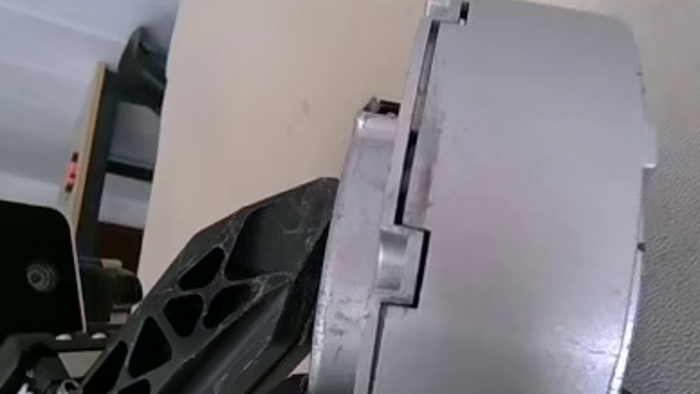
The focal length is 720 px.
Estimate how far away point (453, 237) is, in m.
0.075
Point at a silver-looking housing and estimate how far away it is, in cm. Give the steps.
Pixel: (484, 255)
Edges: (324, 277), (630, 329)
Size in the image = sqrt((630 - 324)**2 + (329 - 277)**2) = 310 px
Physical size ~ 3.4 cm
Distance from the camera = focal length * physical size / size in the image = 720 * 3.4 / 310 = 7.9 cm
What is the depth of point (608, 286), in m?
0.075
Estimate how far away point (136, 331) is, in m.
0.124
